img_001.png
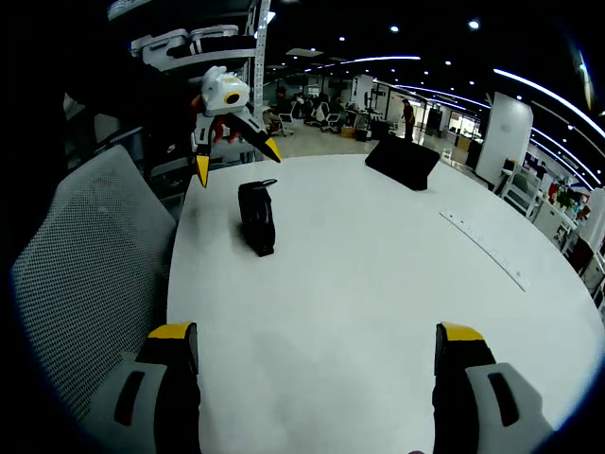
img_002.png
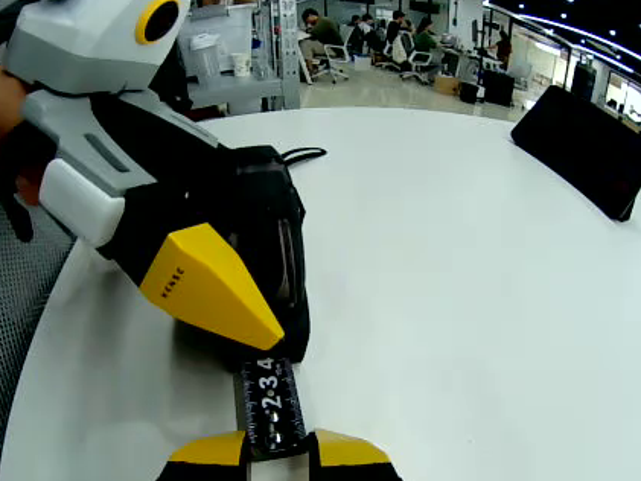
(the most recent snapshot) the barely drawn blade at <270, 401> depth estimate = 110 mm
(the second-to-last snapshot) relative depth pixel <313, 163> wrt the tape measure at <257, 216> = 352 mm
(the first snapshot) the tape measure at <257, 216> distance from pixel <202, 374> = 220 mm
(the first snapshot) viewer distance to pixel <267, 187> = 474 mm
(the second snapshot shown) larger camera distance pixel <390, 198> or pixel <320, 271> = pixel <390, 198>
